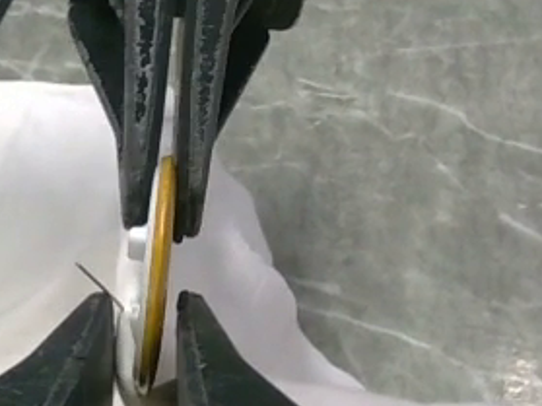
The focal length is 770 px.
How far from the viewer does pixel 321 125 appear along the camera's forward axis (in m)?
0.441

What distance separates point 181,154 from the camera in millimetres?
143

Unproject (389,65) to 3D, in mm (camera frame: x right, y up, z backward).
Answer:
(68, 80, -459)

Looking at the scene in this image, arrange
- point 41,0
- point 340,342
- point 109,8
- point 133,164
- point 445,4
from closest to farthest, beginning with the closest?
point 133,164, point 109,8, point 340,342, point 445,4, point 41,0

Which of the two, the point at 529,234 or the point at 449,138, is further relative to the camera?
the point at 449,138

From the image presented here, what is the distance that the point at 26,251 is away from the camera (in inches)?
16.63

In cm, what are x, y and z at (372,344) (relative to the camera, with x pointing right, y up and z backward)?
(4.4, -6.4, -35.2)

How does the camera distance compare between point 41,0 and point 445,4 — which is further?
point 41,0

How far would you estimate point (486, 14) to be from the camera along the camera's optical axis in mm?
467

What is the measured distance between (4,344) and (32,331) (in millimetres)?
16

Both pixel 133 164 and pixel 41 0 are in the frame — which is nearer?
pixel 133 164

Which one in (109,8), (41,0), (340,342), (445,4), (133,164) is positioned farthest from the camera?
(41,0)

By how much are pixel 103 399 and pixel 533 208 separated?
0.301 metres

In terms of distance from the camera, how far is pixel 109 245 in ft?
1.353

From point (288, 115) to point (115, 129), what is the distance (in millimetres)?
293

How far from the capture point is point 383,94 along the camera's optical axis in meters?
0.445

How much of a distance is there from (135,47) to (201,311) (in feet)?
0.165

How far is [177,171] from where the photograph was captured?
14.3cm

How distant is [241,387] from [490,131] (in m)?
0.345

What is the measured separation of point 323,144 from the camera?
0.431 meters

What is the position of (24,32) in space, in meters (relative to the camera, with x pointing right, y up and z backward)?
(-0.187, 0.130, -0.563)

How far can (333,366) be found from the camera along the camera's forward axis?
1.143ft

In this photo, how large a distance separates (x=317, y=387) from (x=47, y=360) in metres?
0.247
